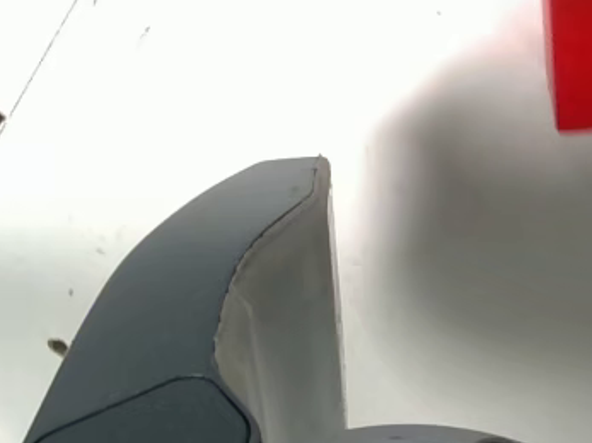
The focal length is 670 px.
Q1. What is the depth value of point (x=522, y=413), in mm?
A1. 239 mm, roughly.

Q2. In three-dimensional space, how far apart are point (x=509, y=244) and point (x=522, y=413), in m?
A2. Looks like 0.074 m.

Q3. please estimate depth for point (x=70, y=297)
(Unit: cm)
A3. The depth is 26.5 cm.

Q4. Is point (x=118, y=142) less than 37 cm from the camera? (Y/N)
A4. Y

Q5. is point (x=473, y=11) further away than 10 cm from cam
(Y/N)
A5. Y

